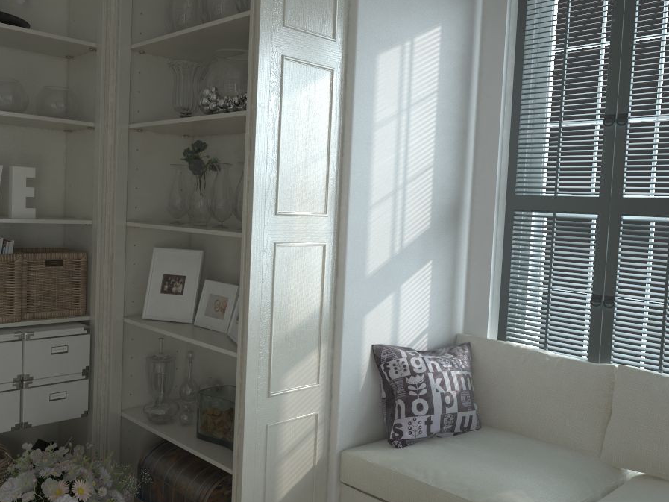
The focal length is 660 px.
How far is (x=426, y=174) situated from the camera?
8.73ft

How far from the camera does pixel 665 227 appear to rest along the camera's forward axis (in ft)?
7.72

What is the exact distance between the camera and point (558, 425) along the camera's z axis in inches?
97.4

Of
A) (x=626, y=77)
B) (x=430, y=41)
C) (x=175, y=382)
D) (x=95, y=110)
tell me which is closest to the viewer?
(x=626, y=77)

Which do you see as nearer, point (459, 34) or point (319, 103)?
point (319, 103)

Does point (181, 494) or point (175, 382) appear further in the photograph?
point (175, 382)

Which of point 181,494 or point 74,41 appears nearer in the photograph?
point 181,494

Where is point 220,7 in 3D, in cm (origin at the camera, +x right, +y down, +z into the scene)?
(-43, -93, 249)

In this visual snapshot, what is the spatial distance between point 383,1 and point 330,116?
0.49 meters

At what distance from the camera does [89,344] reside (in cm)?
272

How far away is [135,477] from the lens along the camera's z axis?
2.92m

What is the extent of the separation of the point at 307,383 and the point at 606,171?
1353 mm

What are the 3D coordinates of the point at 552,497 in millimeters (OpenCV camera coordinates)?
(670, 758, 2058)

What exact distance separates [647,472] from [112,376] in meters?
2.07

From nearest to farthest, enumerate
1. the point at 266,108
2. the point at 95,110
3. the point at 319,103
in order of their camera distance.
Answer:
1. the point at 266,108
2. the point at 319,103
3. the point at 95,110

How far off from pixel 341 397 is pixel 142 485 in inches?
37.0

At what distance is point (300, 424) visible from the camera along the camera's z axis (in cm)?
232

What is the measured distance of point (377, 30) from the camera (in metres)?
2.39

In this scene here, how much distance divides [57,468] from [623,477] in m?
1.93

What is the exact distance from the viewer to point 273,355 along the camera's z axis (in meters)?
2.21

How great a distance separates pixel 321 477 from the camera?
2.41 m

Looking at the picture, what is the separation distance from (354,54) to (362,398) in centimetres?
126

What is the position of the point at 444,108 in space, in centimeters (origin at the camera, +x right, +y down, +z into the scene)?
(45, -58, 272)
